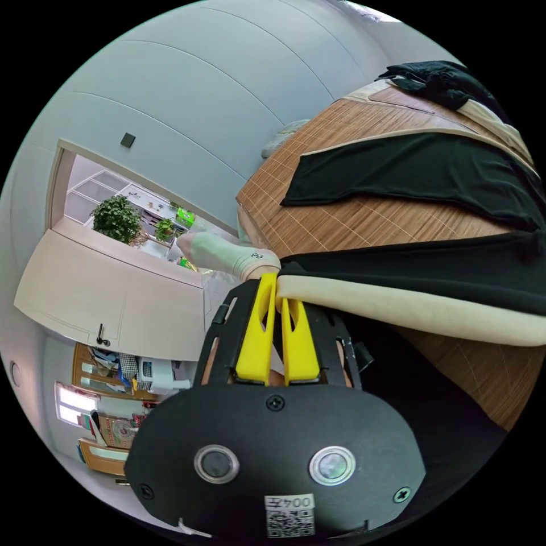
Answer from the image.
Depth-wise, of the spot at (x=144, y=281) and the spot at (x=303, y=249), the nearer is the spot at (x=303, y=249).
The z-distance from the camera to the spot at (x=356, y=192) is 34.3 centimetres.
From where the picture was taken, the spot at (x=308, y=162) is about 49.3 centimetres away.
